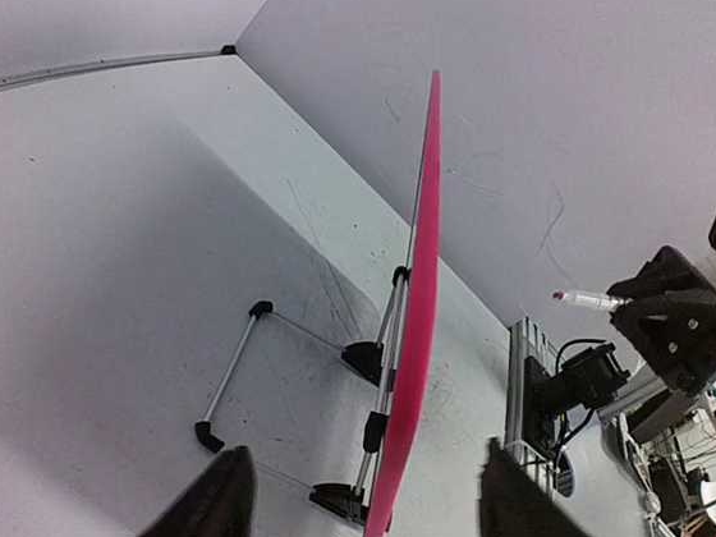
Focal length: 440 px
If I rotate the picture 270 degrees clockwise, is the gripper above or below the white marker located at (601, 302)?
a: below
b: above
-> a
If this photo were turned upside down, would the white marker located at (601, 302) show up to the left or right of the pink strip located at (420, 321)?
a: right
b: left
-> b
